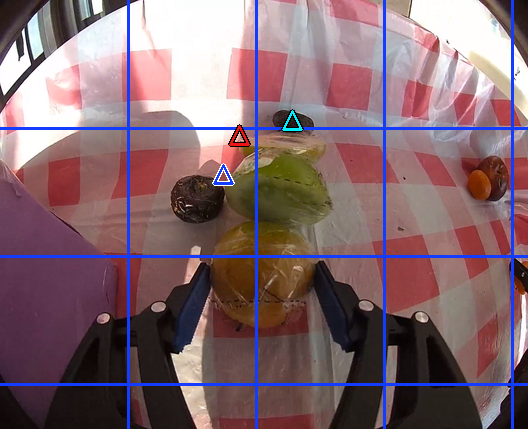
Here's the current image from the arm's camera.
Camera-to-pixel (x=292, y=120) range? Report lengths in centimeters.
around 16.8 cm
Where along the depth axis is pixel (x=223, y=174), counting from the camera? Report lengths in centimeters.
around 16.7 cm
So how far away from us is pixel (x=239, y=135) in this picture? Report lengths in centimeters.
around 19.3 cm
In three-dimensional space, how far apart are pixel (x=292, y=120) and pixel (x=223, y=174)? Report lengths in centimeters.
around 7.9 cm
